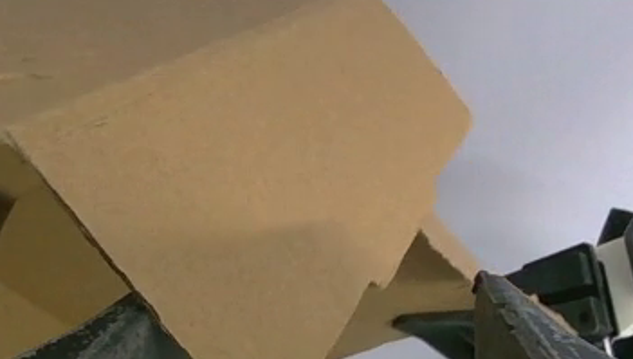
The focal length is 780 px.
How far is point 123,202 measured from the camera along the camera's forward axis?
133mm

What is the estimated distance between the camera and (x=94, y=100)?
0.142 metres

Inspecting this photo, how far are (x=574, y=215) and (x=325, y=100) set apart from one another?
25.74 inches

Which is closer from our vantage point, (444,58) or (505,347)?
(505,347)

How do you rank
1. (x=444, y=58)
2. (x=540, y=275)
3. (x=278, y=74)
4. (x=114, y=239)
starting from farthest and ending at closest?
(x=444, y=58)
(x=540, y=275)
(x=278, y=74)
(x=114, y=239)

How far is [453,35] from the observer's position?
0.847 metres

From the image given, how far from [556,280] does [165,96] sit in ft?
1.240

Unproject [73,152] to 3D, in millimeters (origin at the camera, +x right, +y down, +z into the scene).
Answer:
(-40, -4, 132)

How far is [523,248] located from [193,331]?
73.0 cm

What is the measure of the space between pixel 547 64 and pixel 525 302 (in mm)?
727

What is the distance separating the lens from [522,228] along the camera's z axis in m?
0.816

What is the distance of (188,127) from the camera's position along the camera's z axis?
0.155m

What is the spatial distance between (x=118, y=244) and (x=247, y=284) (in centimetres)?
2.6

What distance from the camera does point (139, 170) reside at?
140 mm

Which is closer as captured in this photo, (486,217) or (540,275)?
(540,275)

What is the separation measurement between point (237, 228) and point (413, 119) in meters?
0.095

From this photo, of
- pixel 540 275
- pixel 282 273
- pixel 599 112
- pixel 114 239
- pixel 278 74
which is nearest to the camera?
pixel 114 239

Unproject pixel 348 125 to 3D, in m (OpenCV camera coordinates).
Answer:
(0.009, -0.014, 0.200)

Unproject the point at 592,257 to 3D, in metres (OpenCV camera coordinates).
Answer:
(0.172, 0.048, 0.472)

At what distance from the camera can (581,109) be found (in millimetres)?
789

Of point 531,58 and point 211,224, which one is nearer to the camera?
point 211,224

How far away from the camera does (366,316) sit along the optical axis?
1.537 feet

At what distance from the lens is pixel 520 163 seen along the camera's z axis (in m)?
0.817
